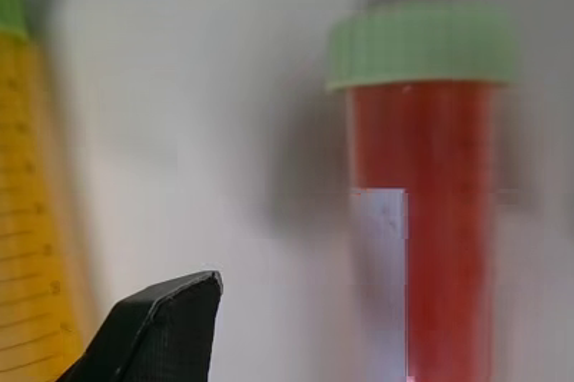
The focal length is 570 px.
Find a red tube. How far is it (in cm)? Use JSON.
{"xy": [422, 133], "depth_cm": 9.7}
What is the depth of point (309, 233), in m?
0.12
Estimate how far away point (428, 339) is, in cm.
10.1
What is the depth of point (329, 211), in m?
0.12
